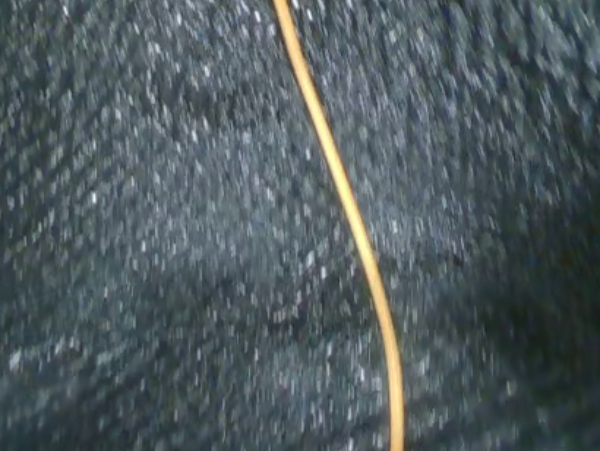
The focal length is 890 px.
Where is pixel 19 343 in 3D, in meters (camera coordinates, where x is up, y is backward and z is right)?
(-0.053, -0.397, -0.127)

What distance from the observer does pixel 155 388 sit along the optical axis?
397 mm

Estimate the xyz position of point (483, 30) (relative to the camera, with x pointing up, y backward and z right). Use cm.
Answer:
(9.4, -44.0, 8.8)

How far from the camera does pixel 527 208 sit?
1.400 ft

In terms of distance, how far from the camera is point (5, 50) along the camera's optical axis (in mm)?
422

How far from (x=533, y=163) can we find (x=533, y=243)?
39 millimetres

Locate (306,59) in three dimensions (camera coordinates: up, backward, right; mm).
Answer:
(80, -433, 3)

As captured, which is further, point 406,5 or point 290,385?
point 406,5

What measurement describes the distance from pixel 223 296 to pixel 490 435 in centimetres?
13.5

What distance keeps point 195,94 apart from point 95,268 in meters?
0.096

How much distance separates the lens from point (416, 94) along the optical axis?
43.3 centimetres

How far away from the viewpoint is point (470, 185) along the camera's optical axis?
42.7 cm

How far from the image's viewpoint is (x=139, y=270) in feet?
1.335

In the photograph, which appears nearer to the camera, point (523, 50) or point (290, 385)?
point (290, 385)

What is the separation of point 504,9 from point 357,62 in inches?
2.96

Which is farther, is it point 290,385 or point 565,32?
point 565,32

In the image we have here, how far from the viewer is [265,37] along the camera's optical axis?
1.421 ft

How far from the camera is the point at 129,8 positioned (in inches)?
16.95

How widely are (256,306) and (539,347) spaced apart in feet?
0.426

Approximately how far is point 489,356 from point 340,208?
0.096 meters

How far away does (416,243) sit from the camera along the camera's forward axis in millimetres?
420
